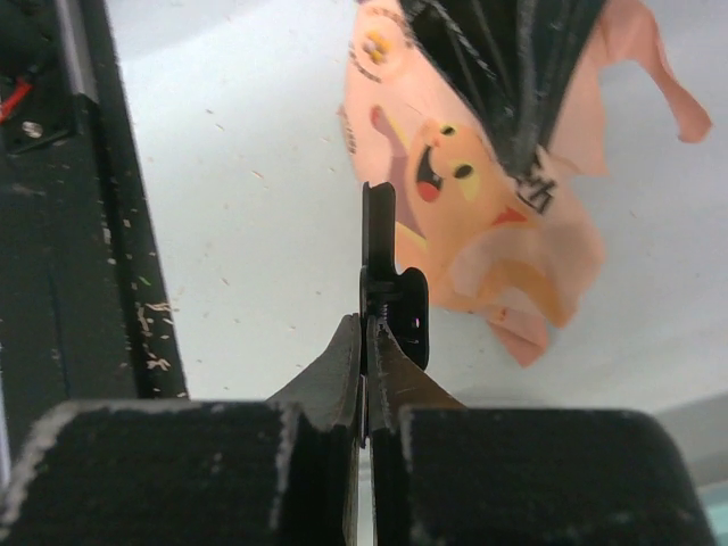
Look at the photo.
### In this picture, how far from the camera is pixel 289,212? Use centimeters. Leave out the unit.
37.3

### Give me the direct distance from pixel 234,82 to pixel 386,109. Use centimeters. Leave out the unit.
20.6

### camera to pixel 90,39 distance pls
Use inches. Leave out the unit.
17.5

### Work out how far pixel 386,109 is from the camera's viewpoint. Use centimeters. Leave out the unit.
26.8

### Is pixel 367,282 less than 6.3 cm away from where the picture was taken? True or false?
false

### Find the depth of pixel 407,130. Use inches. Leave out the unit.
10.5

